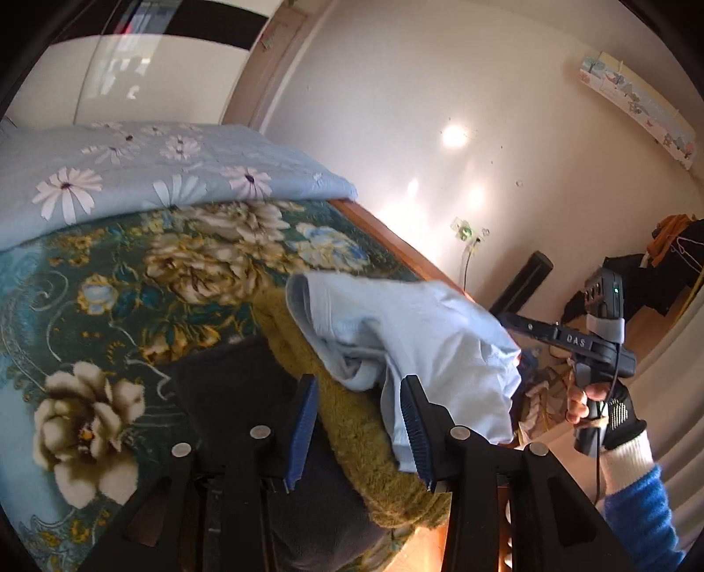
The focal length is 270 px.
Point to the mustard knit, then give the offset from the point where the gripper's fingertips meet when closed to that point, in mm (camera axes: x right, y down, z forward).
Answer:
(365, 445), offset (6, 46, 16)

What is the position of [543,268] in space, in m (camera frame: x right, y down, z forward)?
(0.989, -0.222, 1.171)

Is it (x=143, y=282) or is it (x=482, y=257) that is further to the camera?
(x=482, y=257)

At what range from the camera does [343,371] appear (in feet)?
0.535

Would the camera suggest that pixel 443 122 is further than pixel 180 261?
Yes

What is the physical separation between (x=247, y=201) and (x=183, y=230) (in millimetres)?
230

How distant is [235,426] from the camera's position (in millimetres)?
167

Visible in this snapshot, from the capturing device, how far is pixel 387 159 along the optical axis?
187.5cm

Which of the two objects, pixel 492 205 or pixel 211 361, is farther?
pixel 492 205

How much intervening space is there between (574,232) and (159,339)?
191.3 centimetres

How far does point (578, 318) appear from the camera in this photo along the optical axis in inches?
46.68

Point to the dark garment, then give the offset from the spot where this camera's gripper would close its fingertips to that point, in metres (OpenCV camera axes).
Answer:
(229, 396), offset (-0.098, 0.032, 0.054)

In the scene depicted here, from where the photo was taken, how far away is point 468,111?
1381mm

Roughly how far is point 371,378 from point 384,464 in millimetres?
54

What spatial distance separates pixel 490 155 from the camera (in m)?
1.410

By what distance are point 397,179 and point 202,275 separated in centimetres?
185.3

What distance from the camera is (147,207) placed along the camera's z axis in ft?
1.312

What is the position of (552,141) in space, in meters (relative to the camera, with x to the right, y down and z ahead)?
(1.246, -1.068, 1.120)

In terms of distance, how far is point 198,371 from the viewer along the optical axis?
0.195 m

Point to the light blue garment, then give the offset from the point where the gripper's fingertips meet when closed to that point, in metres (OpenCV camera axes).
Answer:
[423, 335], offset (0.055, -0.014, 0.089)
